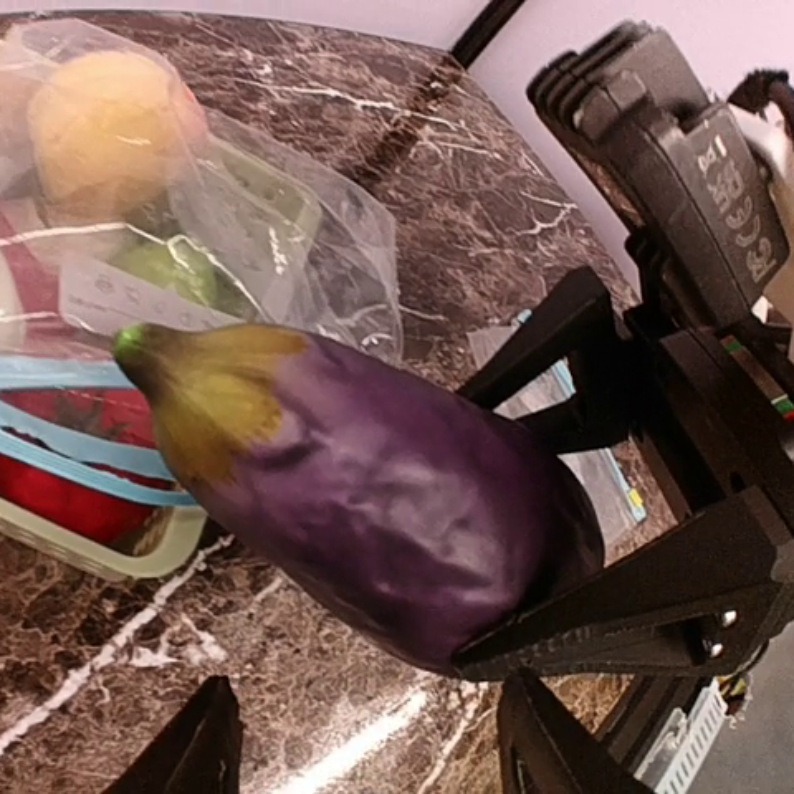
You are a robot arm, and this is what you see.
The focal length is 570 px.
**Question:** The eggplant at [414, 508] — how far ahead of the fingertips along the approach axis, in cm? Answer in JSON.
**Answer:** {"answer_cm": 3.0}

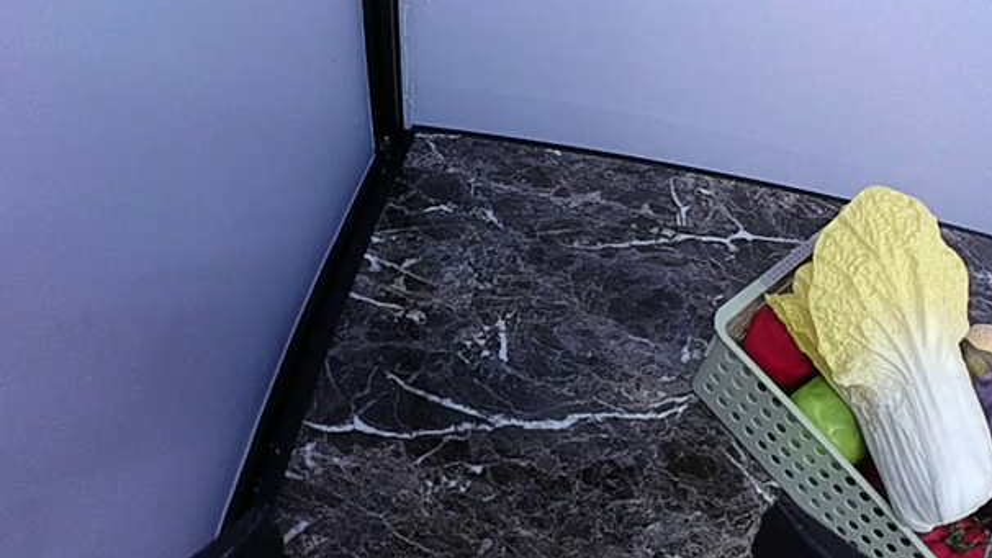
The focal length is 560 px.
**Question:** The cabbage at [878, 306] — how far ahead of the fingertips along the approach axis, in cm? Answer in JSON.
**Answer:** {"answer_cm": 17.8}

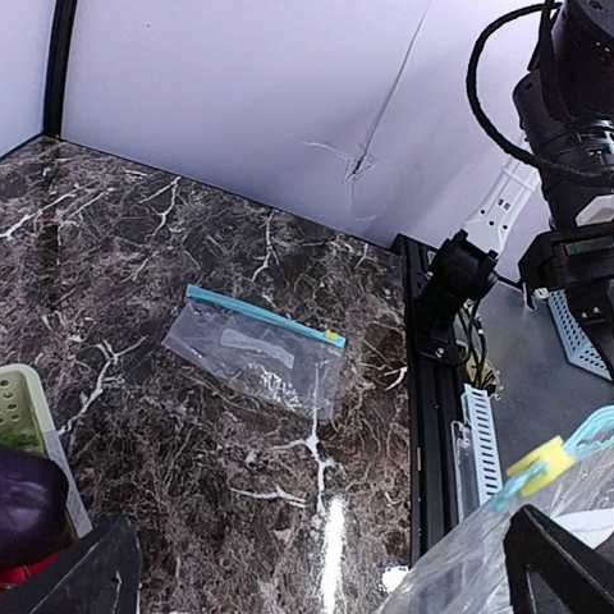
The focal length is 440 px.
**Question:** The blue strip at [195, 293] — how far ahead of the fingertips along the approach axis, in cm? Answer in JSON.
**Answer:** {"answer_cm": 40.5}

